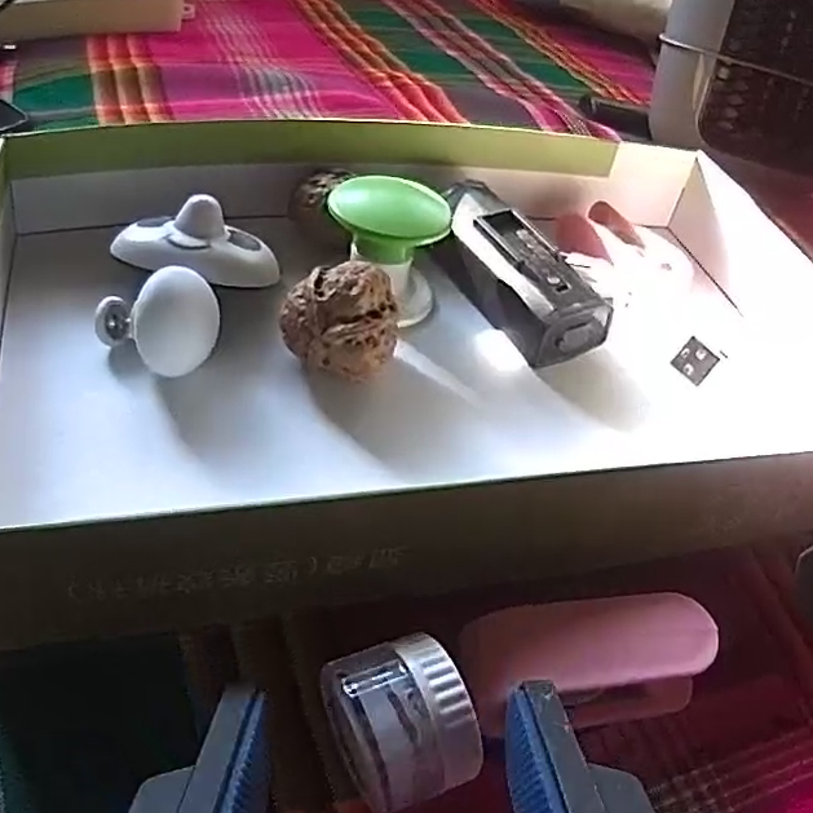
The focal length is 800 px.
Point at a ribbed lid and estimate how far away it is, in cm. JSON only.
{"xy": [453, 715], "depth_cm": 11.9}
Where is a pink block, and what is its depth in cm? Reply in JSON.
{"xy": [596, 646], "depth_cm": 13.7}
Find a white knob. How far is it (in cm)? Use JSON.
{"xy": [169, 317], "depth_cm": 17.2}
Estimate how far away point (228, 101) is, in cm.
30.1
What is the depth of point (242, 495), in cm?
17.0
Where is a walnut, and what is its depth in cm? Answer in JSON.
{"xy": [344, 310], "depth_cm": 17.9}
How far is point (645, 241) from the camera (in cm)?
24.4
